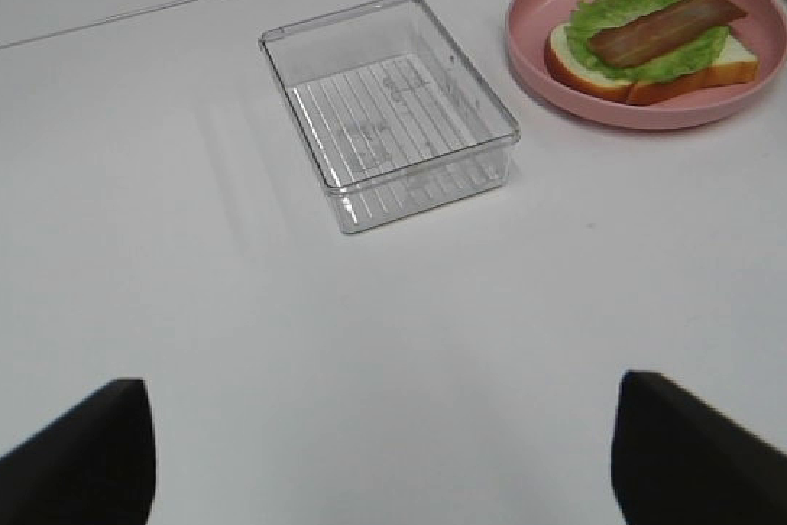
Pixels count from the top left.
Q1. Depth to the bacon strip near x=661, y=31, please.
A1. 54.2 centimetres.

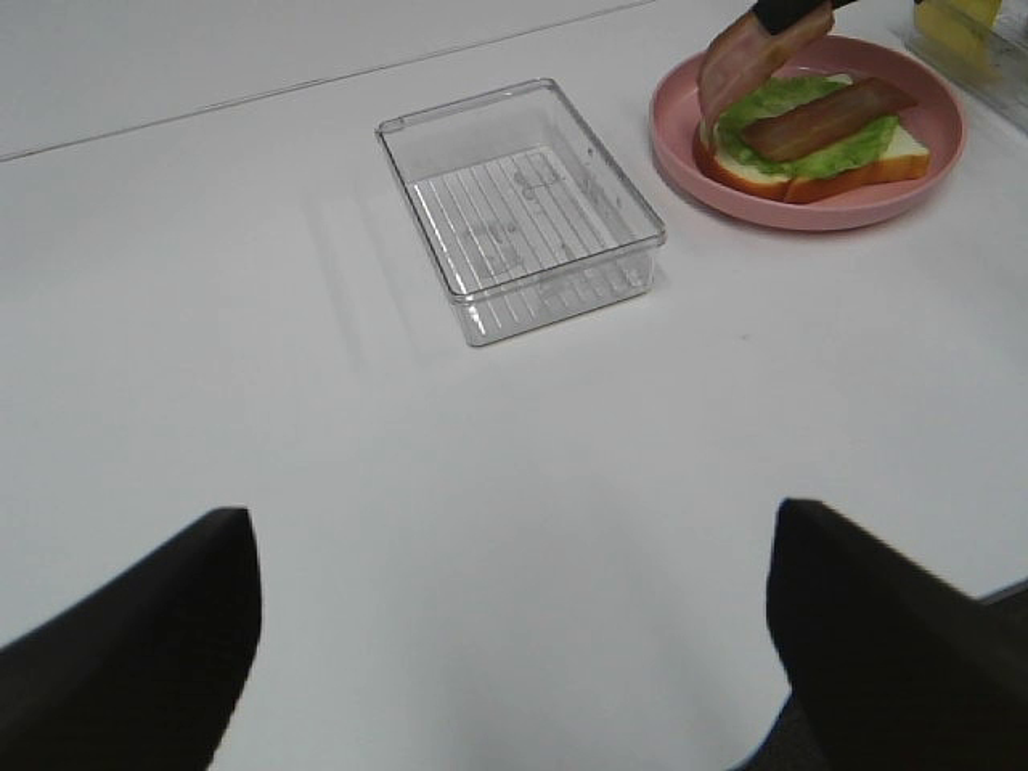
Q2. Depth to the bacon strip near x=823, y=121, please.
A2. 54.1 centimetres.

